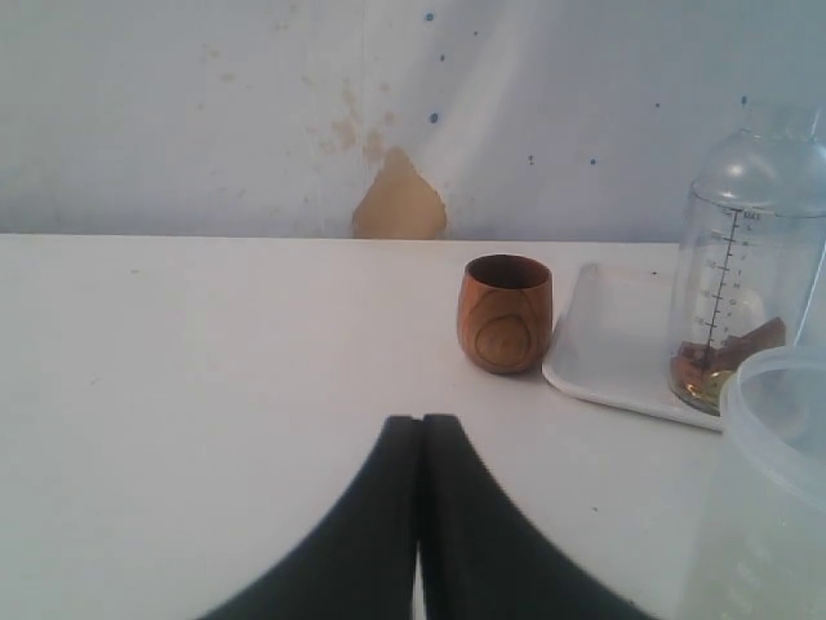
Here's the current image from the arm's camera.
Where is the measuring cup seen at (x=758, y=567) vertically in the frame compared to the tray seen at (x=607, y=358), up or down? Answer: down
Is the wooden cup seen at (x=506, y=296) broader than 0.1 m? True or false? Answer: false
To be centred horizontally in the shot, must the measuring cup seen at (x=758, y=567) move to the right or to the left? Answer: left
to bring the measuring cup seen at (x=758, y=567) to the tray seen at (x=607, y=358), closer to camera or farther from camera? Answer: farther
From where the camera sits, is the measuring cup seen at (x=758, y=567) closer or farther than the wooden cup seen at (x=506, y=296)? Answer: closer
